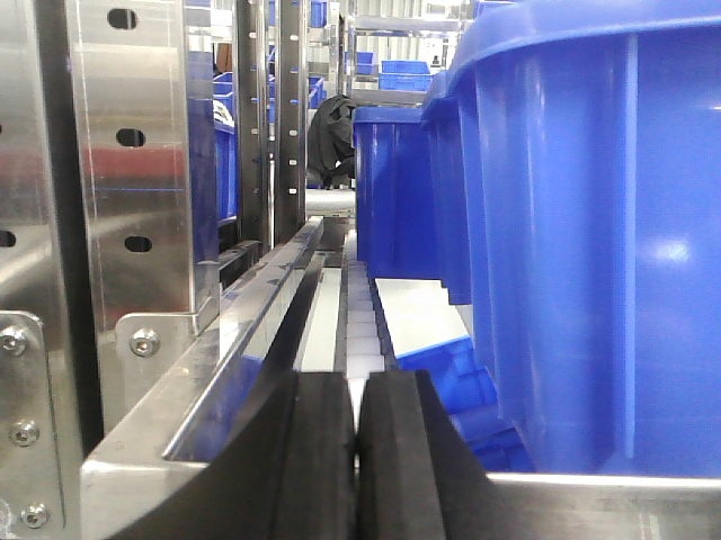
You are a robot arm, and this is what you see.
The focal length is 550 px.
Depth-wise, the spot at (18, 135) exceeds the spot at (505, 45) by 6.9 centimetres.
Depth-wise, the spot at (283, 136) exceeds the roller track located at (358, 314) by 51.0 centimetres.
Depth-wise, the spot at (489, 313) exceeds the spot at (451, 519) by 17.3 centimetres.
Depth-wise, the spot at (606, 434) exceeds the spot at (581, 54) by 2.8 centimetres.
